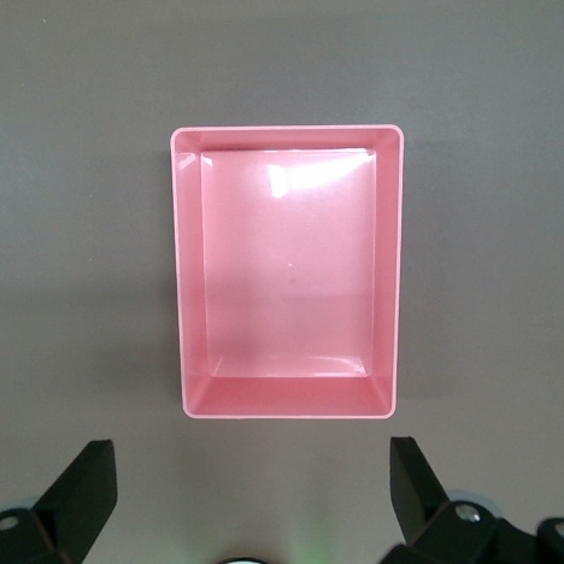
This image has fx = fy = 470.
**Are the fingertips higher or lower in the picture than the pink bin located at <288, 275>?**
lower

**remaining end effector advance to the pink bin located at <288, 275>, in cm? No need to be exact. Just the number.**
44

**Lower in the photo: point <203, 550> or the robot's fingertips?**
point <203, 550>

